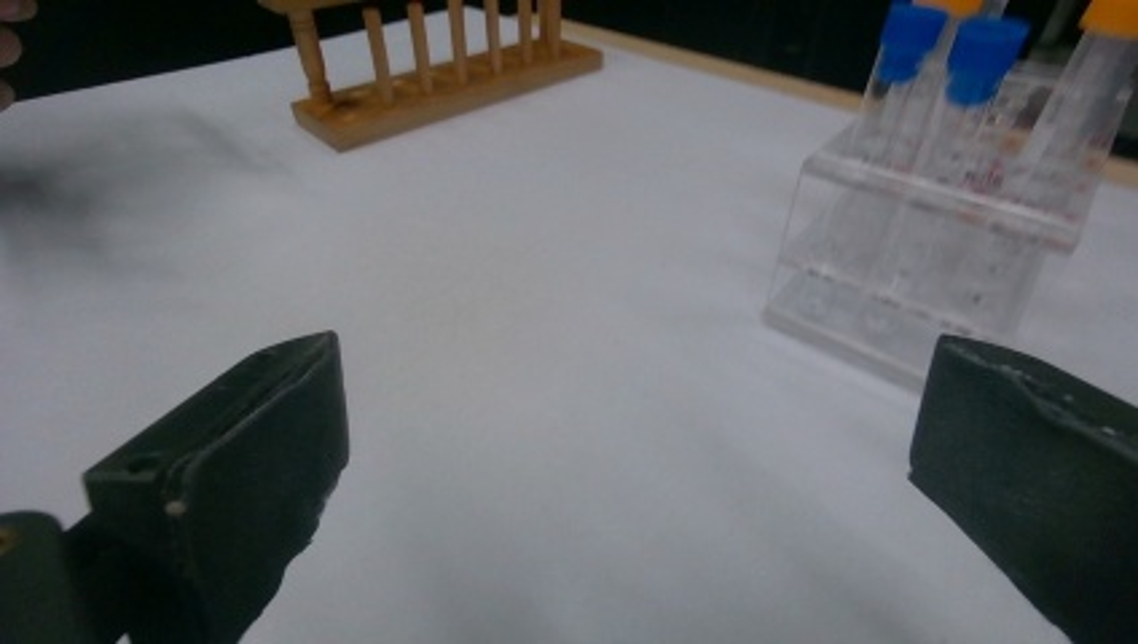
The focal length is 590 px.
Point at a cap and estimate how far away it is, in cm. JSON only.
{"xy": [989, 36], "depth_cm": 15.5}
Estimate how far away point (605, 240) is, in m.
0.294
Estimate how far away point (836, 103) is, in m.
0.485
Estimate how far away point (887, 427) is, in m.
0.201
